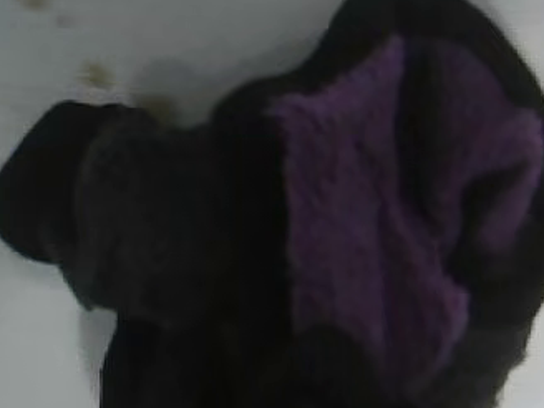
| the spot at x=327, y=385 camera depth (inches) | 3.8 |
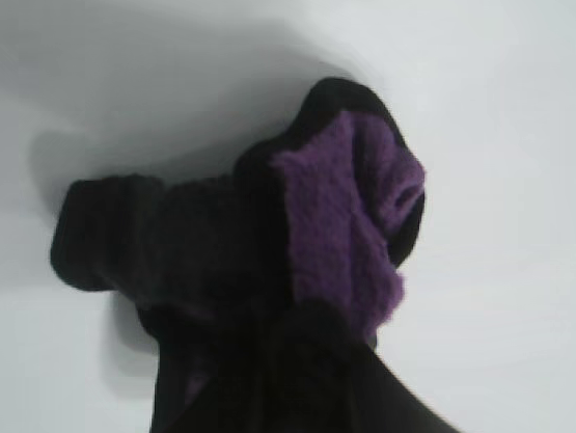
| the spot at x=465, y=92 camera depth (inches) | 6.4 |
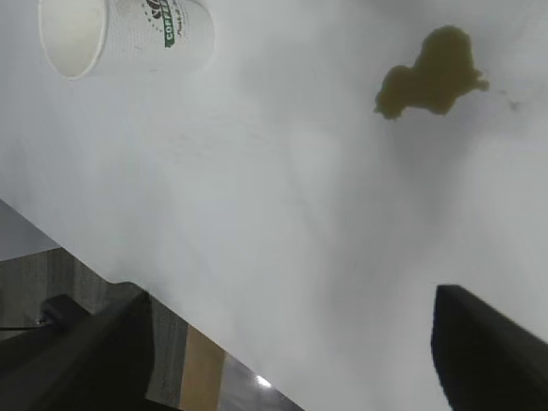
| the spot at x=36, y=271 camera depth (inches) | 94.3 |
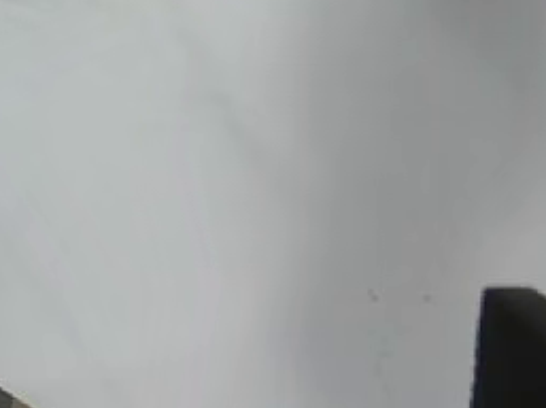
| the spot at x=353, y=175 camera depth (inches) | 14.1 |
